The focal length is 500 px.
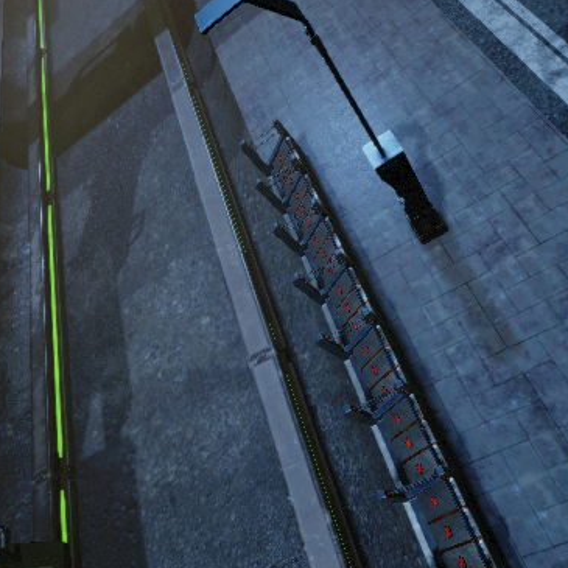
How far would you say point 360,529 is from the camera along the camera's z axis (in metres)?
8.85

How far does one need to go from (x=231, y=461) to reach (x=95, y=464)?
409 cm

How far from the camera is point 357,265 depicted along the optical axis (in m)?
9.32

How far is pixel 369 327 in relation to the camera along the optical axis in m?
8.12

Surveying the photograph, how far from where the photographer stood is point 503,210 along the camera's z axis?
859 cm

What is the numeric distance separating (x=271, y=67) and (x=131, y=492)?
1108cm

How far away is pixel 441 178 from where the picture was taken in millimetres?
9366

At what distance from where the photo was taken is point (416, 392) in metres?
7.60

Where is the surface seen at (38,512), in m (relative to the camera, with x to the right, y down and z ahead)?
(-5.88, 5.43, 11.72)

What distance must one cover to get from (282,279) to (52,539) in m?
7.91

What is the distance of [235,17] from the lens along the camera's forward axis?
14.5m

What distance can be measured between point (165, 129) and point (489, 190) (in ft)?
36.0

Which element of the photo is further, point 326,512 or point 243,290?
point 243,290

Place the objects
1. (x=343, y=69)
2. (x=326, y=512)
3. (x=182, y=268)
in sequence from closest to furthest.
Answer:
(x=326, y=512) < (x=343, y=69) < (x=182, y=268)

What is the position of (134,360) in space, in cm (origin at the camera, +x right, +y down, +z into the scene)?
(-398, 199, 1301)

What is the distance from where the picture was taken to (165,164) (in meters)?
15.4

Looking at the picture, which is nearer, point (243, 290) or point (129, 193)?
point (243, 290)

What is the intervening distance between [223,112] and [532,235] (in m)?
9.62

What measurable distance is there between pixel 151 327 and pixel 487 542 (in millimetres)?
9211

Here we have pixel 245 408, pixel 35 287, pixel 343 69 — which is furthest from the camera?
pixel 35 287

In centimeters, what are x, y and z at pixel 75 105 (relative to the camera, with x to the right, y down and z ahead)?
(-863, -740, 1985)

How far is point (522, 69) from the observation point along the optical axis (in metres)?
9.37

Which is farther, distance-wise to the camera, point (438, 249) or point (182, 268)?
point (182, 268)
